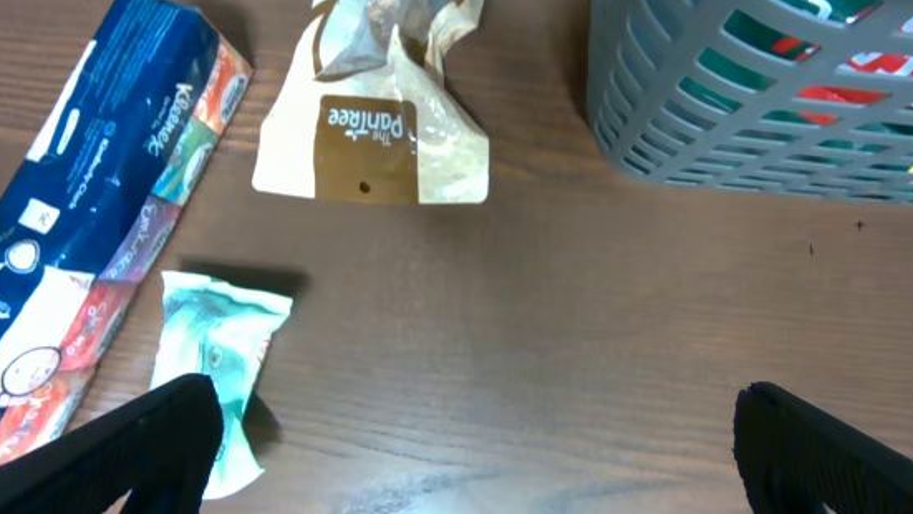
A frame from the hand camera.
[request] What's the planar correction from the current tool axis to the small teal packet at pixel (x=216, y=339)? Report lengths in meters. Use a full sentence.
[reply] The alignment correction needed for the small teal packet at pixel (x=216, y=339) in the gripper's own frame is 0.142 m left and 0.116 m down.
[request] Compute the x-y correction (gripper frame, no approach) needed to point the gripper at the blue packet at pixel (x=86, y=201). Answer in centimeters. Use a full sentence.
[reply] The sideways and vertical offset from the gripper's axis to the blue packet at pixel (x=86, y=201) is 20.6 cm left and 4.5 cm down.
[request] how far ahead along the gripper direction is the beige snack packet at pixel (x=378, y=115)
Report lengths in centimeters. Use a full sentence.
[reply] The gripper's remaining advance to be level with the beige snack packet at pixel (x=378, y=115) is 24.9 cm.
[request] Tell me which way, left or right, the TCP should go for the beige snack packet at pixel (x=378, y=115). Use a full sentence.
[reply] In this image, the beige snack packet at pixel (x=378, y=115) sits on the gripper's left.
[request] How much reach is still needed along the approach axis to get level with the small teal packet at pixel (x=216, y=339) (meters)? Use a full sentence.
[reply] Projected onto the approach axis, the distance from the fingertips to the small teal packet at pixel (x=216, y=339) comes to 0.161 m.
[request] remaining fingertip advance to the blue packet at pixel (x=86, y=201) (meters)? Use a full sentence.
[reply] Projected onto the approach axis, the distance from the fingertips to the blue packet at pixel (x=86, y=201) comes to 0.185 m.
